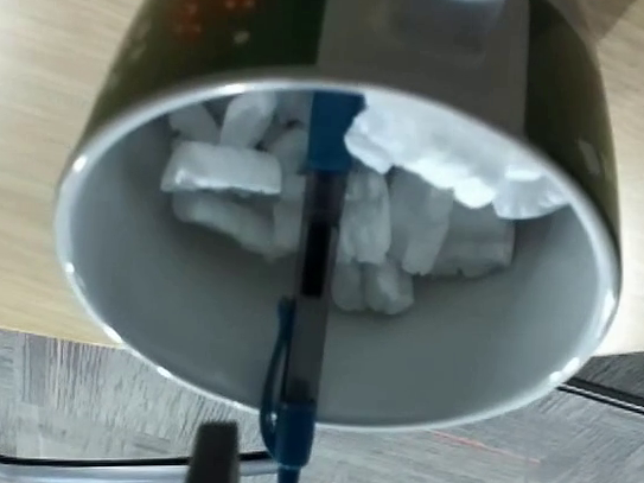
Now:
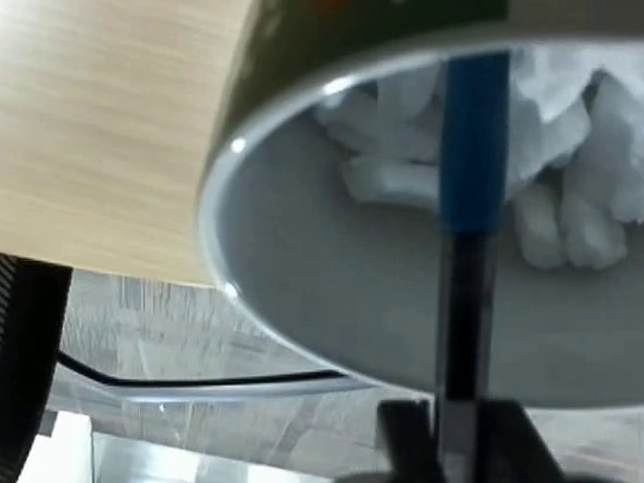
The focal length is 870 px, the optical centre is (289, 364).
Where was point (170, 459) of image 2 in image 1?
out of view
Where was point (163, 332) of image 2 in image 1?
[65, 430]
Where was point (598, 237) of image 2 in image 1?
[390, 286]
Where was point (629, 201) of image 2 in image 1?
[415, 256]
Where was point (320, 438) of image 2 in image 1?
out of view
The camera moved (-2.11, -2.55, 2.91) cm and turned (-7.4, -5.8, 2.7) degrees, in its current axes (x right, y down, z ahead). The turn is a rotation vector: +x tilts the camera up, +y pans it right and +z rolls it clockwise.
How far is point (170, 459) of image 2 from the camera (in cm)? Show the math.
Same point in image 1: out of view, so can't triangulate
Depth ≈ 365.5 cm
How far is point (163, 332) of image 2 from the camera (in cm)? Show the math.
Same point in image 1: (65, 430)
Lens distortion: small
Corrected for the turn = (65, 430) rotated by (7.4, 5.8, -2.7) degrees = (158, 325)
Disparity in y = 325 - 332 = -7 px, too small to triangulate
Depth ≈ 257.3 cm
